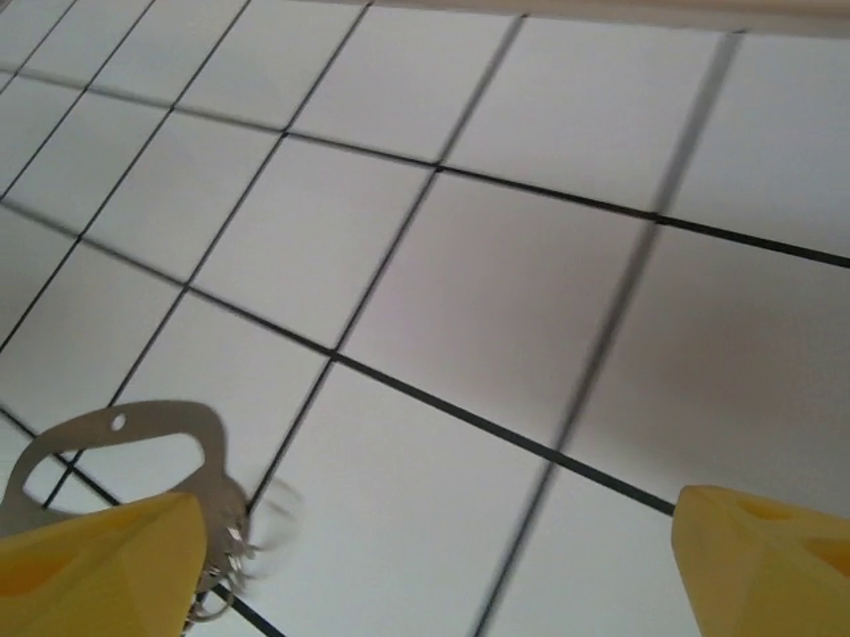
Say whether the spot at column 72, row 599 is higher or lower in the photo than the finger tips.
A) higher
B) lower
B) lower
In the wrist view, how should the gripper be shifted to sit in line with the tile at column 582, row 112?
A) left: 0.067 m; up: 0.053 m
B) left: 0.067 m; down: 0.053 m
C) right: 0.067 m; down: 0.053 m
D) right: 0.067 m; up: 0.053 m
D) right: 0.067 m; up: 0.053 m
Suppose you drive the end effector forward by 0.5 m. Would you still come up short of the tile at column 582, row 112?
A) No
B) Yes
A) No
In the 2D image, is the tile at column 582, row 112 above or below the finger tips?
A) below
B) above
B) above
